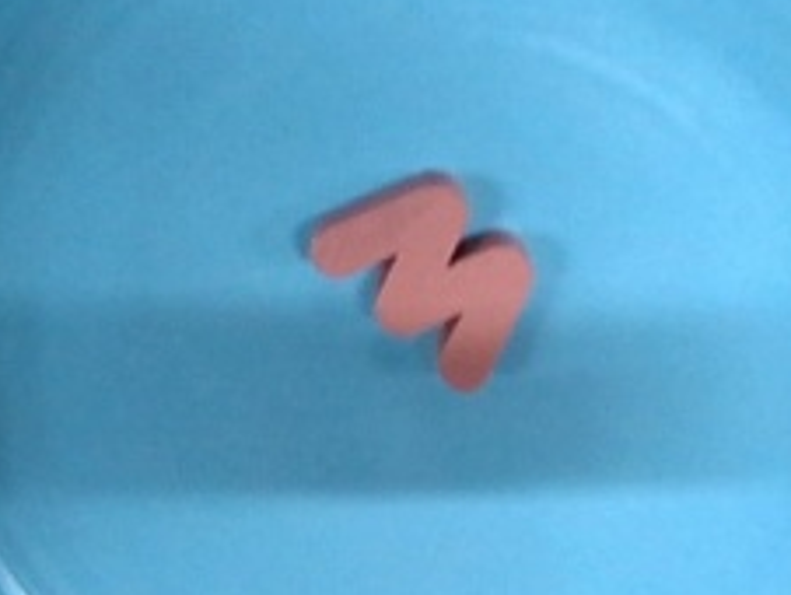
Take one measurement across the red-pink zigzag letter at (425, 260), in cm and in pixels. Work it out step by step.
Physical span: about 3.2 cm
Endpoints: (361, 200), (509, 339)
Apparent span = sqrt((509 - 361)^2 + (339 - 200)^2) = 203 px
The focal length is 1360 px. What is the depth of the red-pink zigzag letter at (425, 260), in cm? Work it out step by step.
Depth = focal length * physical span / apparent span = 1360 * 3.2 / 203 = 21.4 cm
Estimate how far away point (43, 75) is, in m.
0.203
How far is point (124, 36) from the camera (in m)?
0.203
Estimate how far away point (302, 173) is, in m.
0.213
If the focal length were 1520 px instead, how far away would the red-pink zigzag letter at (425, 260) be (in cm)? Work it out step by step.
Depth = focal length * physical span / apparent span = 1520 * 3.2 / 203 = 24.0 cm
